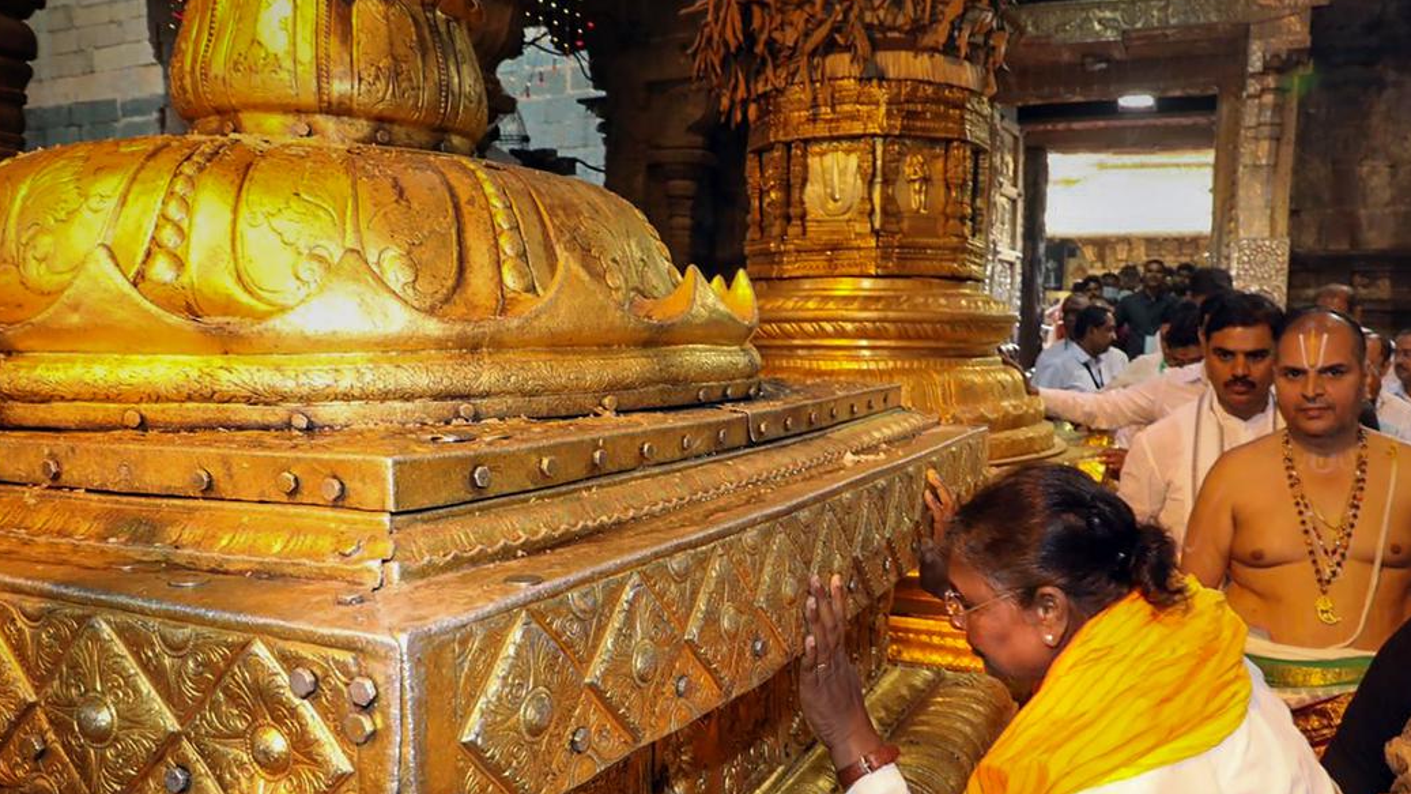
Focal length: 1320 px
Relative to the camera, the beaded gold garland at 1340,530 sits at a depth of 9 feet.
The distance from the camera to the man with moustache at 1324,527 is 9 feet.
